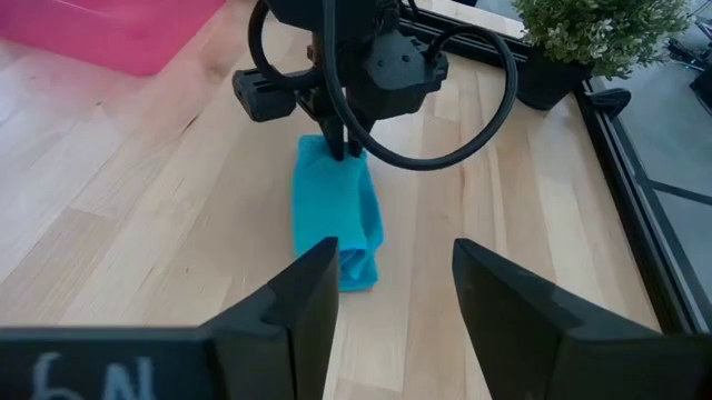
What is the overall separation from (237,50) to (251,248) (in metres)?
0.279

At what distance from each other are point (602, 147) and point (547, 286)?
0.509 metres

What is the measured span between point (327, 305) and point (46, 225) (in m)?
0.294

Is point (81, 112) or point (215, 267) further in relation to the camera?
point (81, 112)

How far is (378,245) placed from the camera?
31.0 cm

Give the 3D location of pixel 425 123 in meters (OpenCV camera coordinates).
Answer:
(0.086, -0.093, 0.443)

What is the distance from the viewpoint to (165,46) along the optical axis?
1.294ft

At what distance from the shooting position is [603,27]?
37.1cm

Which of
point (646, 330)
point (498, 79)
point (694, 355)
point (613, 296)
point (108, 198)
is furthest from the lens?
point (498, 79)

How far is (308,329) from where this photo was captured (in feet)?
0.232

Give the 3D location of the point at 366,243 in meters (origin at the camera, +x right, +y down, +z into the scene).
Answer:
(0.009, 0.035, 0.285)

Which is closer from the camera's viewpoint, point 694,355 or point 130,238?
point 694,355

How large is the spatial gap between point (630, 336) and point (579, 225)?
404mm

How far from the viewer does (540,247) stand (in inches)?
14.38

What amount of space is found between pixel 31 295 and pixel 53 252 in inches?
1.26

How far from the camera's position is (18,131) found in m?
0.314

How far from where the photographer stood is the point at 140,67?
0.379 m

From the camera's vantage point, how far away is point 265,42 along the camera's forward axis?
0.472 meters

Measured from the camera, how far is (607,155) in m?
0.467

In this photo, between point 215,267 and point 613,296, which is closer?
point 215,267

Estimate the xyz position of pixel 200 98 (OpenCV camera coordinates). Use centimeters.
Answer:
(-16.5, -10.9, 38.7)

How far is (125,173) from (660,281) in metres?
0.510

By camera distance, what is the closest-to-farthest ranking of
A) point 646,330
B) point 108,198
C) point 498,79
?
point 646,330 < point 108,198 < point 498,79
